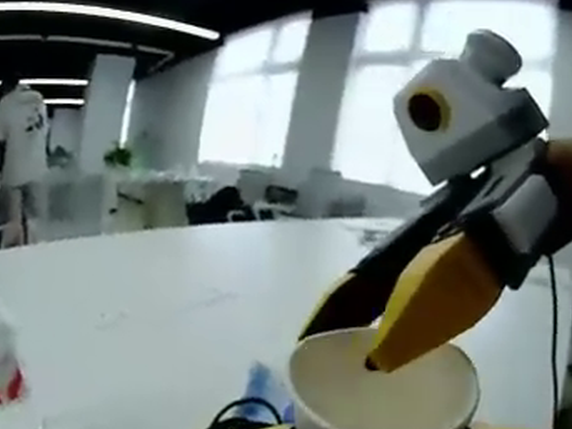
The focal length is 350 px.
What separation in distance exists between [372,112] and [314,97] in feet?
2.292

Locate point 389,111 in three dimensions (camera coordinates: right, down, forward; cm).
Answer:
(80.3, -86.9, 274.4)

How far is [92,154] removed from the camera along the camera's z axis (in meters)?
4.902

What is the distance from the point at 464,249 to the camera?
117 mm

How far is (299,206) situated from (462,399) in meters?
2.496

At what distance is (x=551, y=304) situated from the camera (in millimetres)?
767

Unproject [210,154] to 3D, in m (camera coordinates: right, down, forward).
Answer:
(-0.985, -0.787, 4.494)

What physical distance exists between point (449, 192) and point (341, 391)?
0.441 feet

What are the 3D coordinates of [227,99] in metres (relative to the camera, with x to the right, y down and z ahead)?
(-0.786, -1.464, 4.326)

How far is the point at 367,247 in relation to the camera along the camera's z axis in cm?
120.1

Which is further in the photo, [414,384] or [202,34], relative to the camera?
[202,34]

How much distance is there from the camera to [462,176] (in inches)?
7.37

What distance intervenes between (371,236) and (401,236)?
1.220 metres

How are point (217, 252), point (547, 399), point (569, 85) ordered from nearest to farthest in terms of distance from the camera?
point (547, 399)
point (217, 252)
point (569, 85)

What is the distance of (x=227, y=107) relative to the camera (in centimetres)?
430.2

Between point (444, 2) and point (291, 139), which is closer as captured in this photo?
point (444, 2)

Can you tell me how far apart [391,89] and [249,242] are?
2.214 metres

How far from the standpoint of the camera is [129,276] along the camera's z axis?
69.4 cm

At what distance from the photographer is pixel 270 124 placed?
3743 mm

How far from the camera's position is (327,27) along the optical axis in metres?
3.225

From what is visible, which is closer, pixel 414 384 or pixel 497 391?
pixel 414 384

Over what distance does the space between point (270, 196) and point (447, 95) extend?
2.836m

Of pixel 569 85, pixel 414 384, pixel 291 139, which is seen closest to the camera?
pixel 414 384
